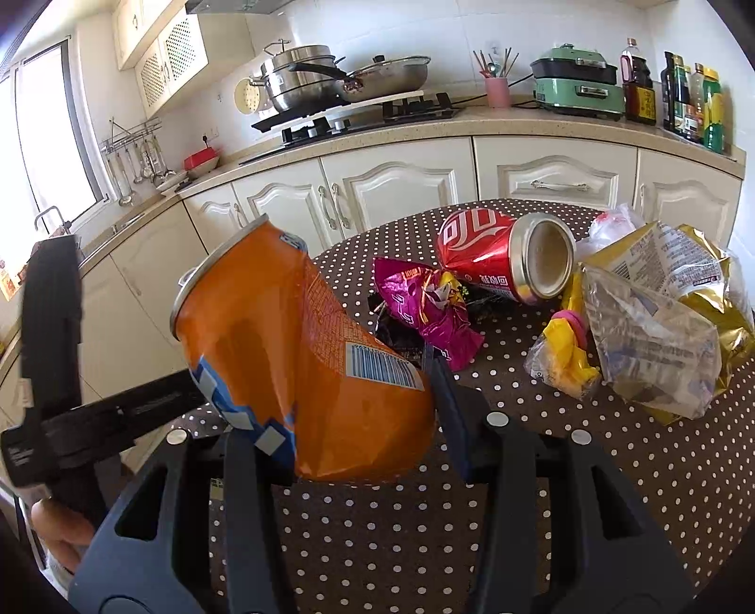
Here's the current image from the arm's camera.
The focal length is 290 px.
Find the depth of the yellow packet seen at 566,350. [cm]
13.4 centimetres.
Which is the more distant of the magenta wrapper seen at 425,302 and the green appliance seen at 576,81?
The green appliance.
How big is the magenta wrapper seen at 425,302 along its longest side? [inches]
3.7 inches.
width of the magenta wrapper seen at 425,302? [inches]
1.7 inches.
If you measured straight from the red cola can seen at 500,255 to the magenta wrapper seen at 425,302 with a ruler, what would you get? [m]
0.055 metres.
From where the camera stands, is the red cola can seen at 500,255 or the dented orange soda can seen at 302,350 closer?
The dented orange soda can.
